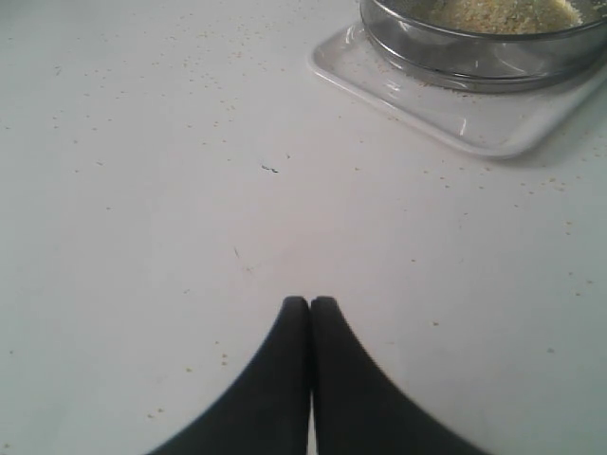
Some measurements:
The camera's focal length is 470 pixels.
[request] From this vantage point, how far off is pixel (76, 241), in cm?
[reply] Pixel (76, 241) appears at a camera distance of 28.3 centimeters.
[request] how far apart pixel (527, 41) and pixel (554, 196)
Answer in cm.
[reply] The estimated distance from pixel (554, 196) to pixel (527, 41) is 10.1 centimeters.
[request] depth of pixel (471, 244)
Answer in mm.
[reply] The z-distance from the camera to pixel (471, 244) is 251 millimeters.
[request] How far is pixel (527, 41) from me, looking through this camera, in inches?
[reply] Pixel (527, 41) sits 11.6 inches from the camera.
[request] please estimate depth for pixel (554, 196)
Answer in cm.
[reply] The range from the camera to pixel (554, 196) is 26.8 centimeters.
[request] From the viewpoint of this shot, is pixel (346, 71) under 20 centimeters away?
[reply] no
